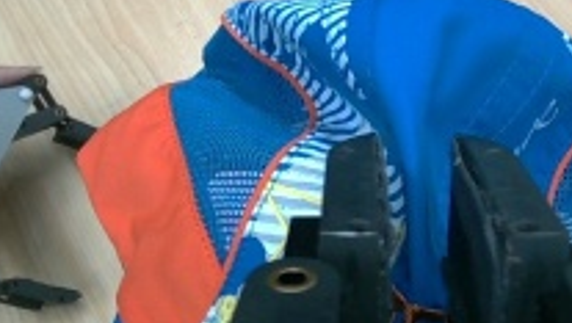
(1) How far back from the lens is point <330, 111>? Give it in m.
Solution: 0.143
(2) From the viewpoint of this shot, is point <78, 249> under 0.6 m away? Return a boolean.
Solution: True
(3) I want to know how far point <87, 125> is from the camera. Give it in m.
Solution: 0.404
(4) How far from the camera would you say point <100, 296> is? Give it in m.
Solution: 0.385
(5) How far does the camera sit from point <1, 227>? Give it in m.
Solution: 0.411
